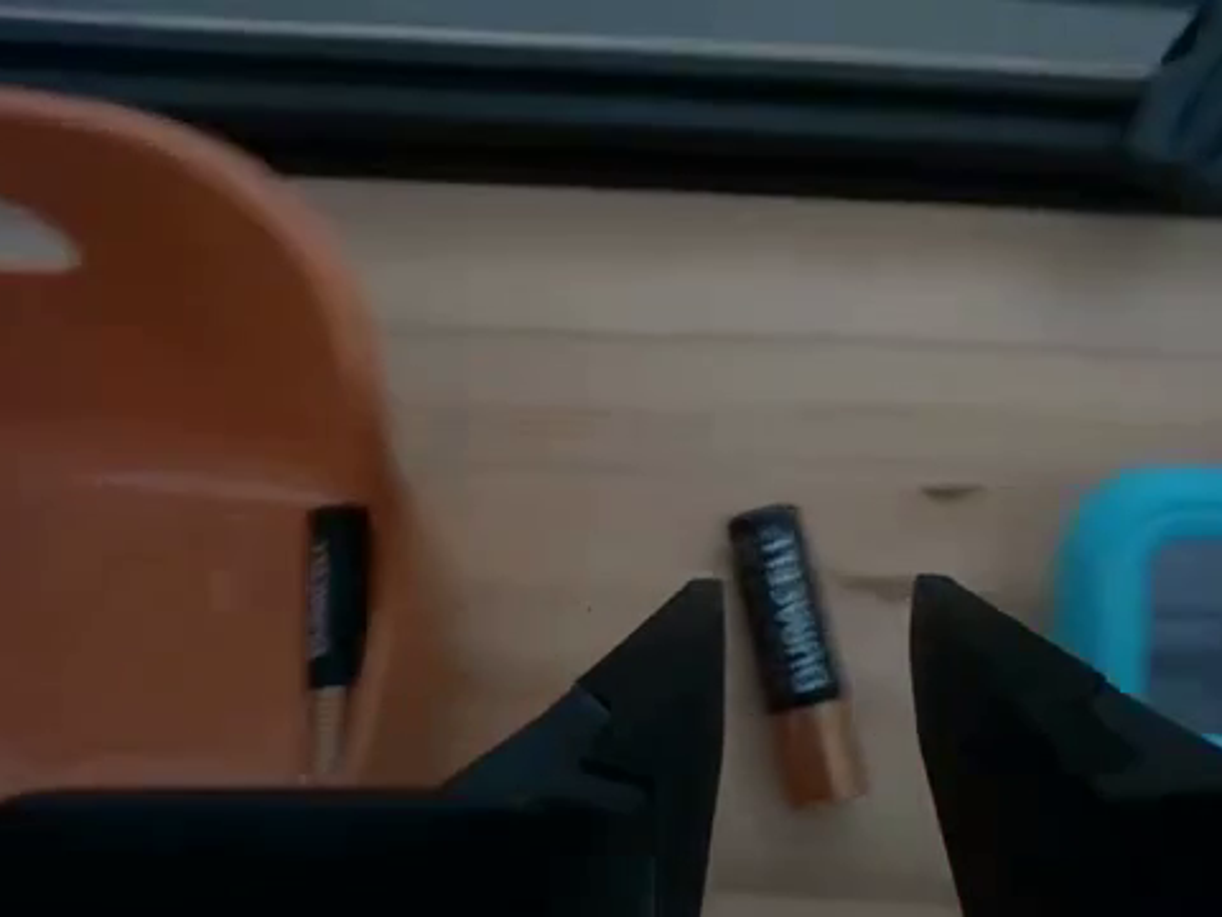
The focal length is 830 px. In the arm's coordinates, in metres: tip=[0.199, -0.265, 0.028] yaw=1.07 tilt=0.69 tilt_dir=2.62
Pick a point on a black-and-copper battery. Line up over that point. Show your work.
Black-and-copper battery: pixel (800, 673)
Where the gripper would land: (776, 632)
Gap right in the picture ≈ 0.005 m
Gap up in the picture ≈ -0.007 m
Picture right, in the arm's axes = (cos(yaw), sin(yaw)) = (cos(1.07), sin(1.07)) = (0.480, 0.877)
Picture up, in the arm's axes = (-sin(yaw), cos(yaw)) = (-0.877, 0.480)
Move = gap right · picture right + gap up · picture up = 0.005 · (0.480, 0.877) + (-0.007) · (-0.877, 0.480) = (0.009, 0.001) m
New position = tip + move = (0.199, -0.265) + (0.009, 0.001) = (0.208, -0.264) m
Length of the move = √(0.009² + 0.001²) = 0.009 m
Lined up to begin with (within 0.02 m)? 0.009 < 0.02, so yes
